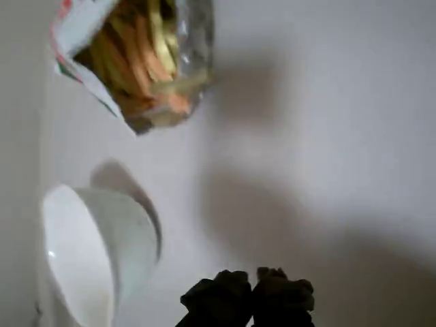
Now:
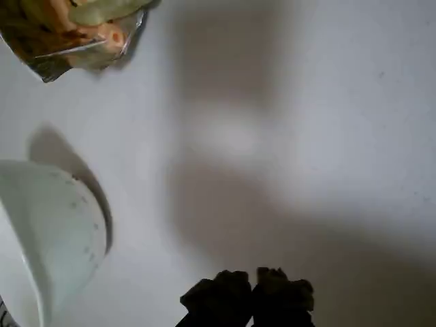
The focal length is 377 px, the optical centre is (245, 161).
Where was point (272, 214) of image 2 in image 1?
[317, 237]
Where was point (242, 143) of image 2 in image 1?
[294, 181]
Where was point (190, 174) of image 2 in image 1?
[250, 207]
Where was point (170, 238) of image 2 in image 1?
[230, 261]
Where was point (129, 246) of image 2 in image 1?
[190, 271]
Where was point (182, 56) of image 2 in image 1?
[244, 110]
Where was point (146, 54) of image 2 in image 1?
[212, 107]
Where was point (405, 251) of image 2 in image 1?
[421, 262]
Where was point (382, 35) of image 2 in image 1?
[399, 95]
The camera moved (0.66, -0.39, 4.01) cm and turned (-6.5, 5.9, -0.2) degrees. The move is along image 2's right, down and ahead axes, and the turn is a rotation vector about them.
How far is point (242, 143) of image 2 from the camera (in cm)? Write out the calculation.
Same point in image 1: (294, 181)
Lens distortion: small
Without the rotation = (294, 181) rotated by (6.5, -5.9, 0.2) degrees = (255, 138)
Disparity in x = 255 - 242 = 13 px
Pixels from centre = 255 - 245 = 10 px
Depth = (focal length · move right - pixels from centre · move ahead) / disparity = (377 · 0.66 - 10 · 4.01) / 13 = (248.82 - 40.1) / 13 = 208.72 / 13 = 16.1 cm
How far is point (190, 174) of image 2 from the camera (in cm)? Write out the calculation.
Same point in image 1: (250, 207)
Lens distortion: small
Without the rotation = (250, 207) rotated by (6.5, -5.9, 0.2) degrees = (211, 164)
Disparity in x = 211 - 190 = 21 px
Pixels from centre = 211 - 245 = -34 px
Depth = (focal length · move right - pixels from centre · move ahead) / disparity = (377 · 0.66 - (-34) · 4.01) / 21 = (248.82 - (-136.34)) / 21 = 385.16 / 21 = 18.3 cm
